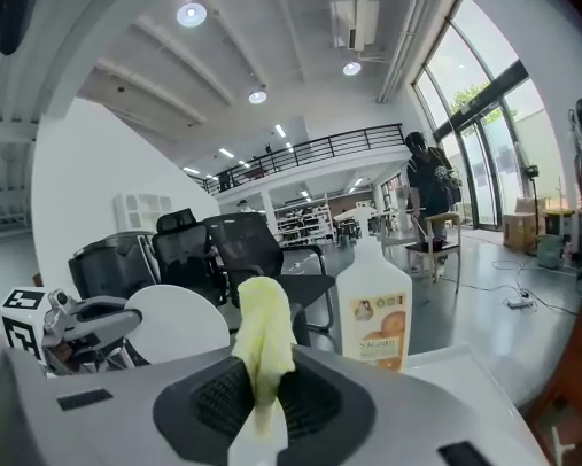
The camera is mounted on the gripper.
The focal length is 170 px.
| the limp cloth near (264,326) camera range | 0.09 m |
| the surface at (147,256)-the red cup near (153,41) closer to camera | not in frame |
